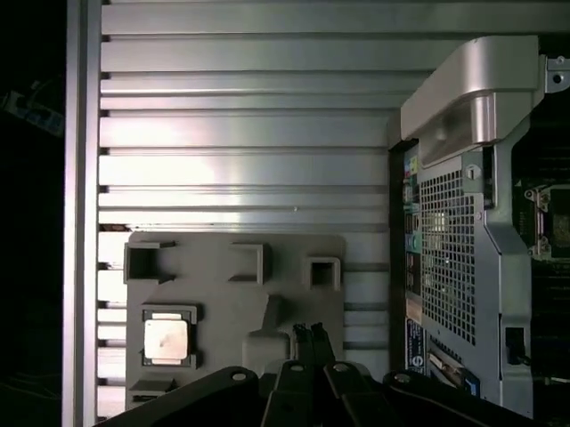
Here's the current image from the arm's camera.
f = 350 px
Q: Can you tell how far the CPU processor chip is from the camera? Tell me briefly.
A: It's roughly 33.8 centimeters from the lens.
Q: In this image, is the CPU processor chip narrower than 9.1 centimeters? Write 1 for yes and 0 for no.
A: 1
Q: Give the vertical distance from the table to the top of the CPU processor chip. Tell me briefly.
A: It reaches 2.1 centimeters.
